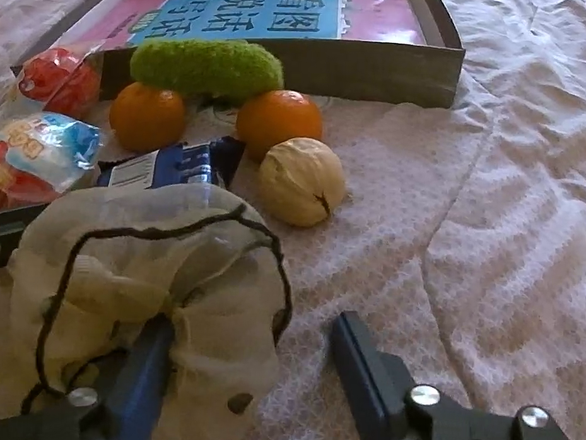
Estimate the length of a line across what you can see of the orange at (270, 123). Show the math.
Physical span: about 3.6 cm
Opposite edges: (238, 135), (317, 107)
Span in pixels = sqrt((317 - 238)^2 + (135 - 107)^2) = 84 px
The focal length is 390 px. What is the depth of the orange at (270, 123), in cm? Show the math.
Distance = focal length * physical span / span in pixels = 390 * 3.6 / 84 = 16.7 cm
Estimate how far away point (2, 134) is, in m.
0.13
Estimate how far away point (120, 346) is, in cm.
9.5
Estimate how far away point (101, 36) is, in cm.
29.8
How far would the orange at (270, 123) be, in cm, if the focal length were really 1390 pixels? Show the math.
Distance = focal length * physical span / span in pixels = 1390 * 3.6 / 84 = 59.6 cm
